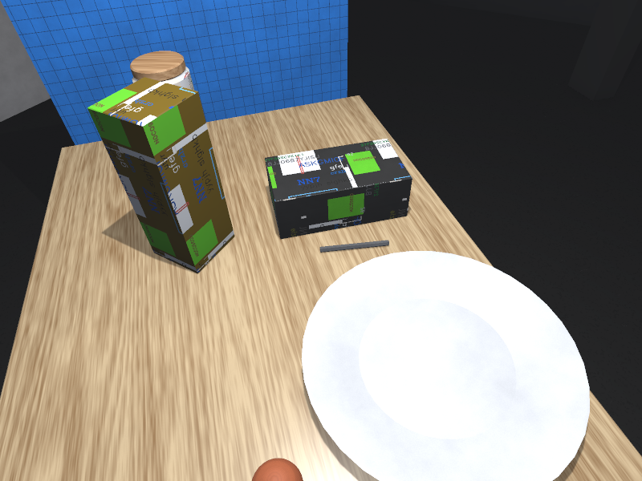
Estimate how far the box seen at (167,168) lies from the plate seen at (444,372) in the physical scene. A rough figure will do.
Approx. 13 inches.
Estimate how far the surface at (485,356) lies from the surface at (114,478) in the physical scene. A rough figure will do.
Approx. 13 inches.
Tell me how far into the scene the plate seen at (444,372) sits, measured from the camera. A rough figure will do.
Approx. 16 inches.
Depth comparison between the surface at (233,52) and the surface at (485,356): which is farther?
The surface at (233,52).
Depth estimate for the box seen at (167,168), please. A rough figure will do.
Approx. 16 inches.
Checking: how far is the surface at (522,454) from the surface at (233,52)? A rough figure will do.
Approx. 29 inches.
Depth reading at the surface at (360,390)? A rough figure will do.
Approx. 15 inches.
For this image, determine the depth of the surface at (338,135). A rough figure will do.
Approx. 27 inches.
